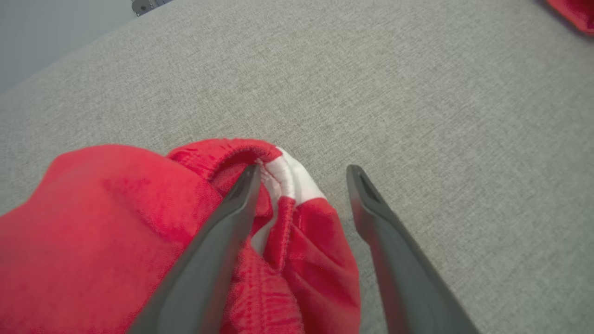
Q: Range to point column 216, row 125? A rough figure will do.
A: Estimated at 14 cm.
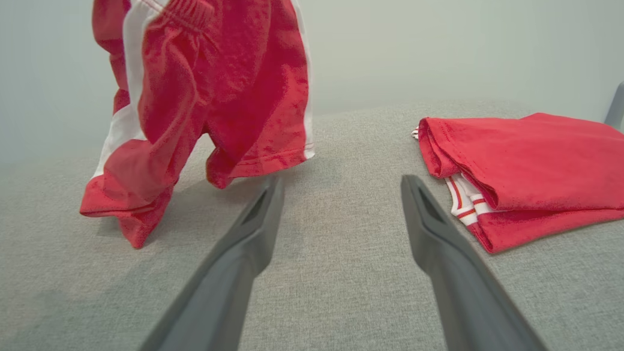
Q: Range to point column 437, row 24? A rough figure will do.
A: Estimated at 68 cm.
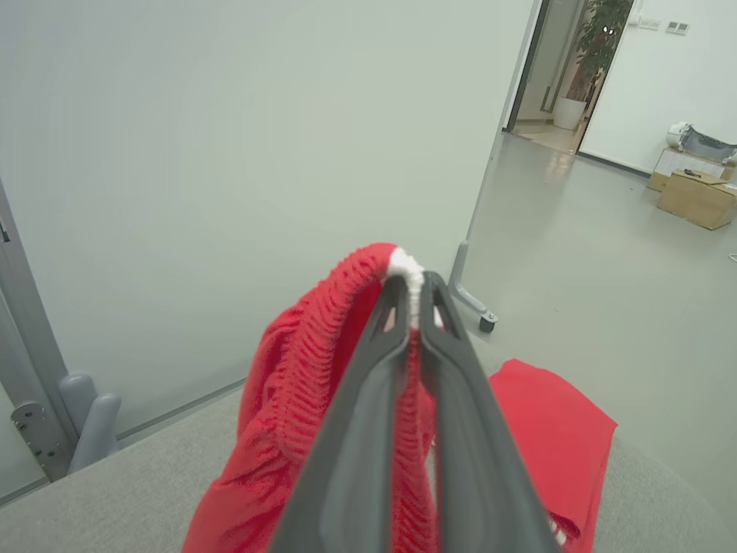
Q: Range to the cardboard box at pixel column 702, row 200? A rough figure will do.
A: Estimated at 243 cm.
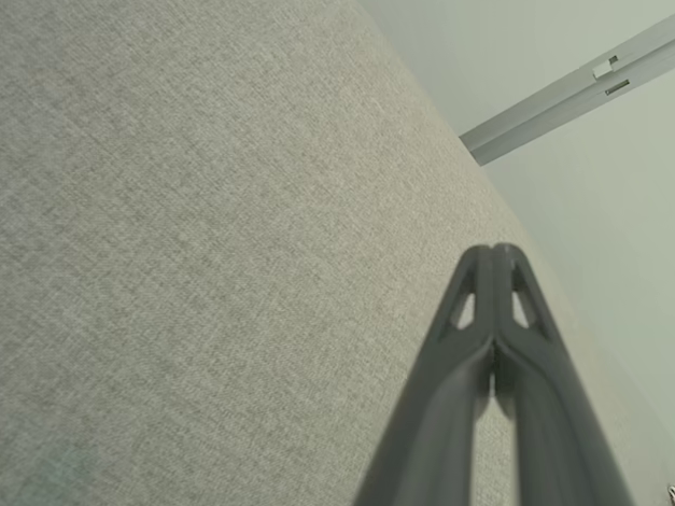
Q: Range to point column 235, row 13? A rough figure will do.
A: Estimated at 28 cm.
